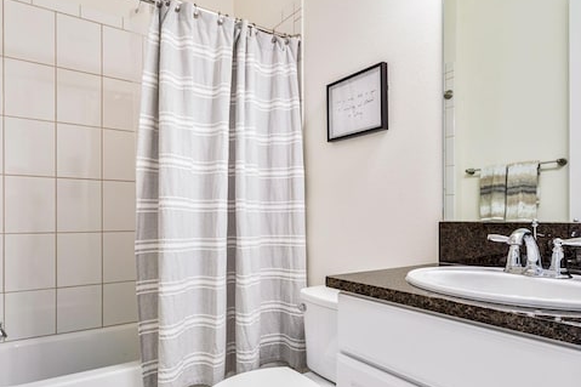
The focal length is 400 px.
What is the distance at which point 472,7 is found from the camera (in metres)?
1.32

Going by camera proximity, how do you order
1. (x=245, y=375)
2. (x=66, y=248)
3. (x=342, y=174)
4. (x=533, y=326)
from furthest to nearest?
(x=66, y=248) > (x=342, y=174) > (x=245, y=375) > (x=533, y=326)

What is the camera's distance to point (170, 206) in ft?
5.05

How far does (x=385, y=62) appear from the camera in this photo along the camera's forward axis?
5.14 ft

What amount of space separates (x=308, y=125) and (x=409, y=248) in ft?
2.67

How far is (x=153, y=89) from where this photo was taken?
159 cm

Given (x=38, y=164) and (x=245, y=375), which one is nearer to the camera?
(x=245, y=375)

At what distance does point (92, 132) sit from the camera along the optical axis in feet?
7.15

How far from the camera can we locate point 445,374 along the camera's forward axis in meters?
0.78

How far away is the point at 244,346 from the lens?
5.58ft

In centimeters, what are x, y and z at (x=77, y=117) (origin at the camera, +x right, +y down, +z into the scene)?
(-115, -41, 213)

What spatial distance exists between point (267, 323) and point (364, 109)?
3.46 ft

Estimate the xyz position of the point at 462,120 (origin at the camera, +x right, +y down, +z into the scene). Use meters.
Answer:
(0.58, -0.24, 1.34)

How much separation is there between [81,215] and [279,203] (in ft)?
3.63

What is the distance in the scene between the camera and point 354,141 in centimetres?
170

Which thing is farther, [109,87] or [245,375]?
[109,87]

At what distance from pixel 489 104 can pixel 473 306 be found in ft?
2.58

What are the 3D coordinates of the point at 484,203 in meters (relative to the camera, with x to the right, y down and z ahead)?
(0.62, 0.03, 1.26)

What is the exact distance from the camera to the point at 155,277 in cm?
160

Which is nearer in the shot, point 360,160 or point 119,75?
point 360,160

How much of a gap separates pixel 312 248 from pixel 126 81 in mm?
1435

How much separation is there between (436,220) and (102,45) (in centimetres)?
199

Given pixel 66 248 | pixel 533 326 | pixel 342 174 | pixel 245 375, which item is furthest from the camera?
pixel 66 248
